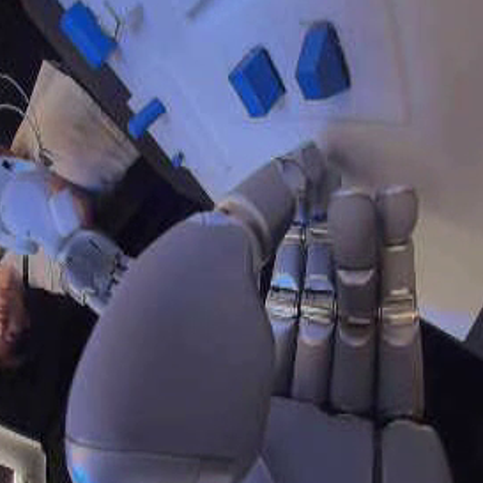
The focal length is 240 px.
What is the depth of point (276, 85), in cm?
9.7
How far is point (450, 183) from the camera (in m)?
0.074
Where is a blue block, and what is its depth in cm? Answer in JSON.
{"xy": [255, 78], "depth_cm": 9.0}
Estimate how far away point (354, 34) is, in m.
0.061
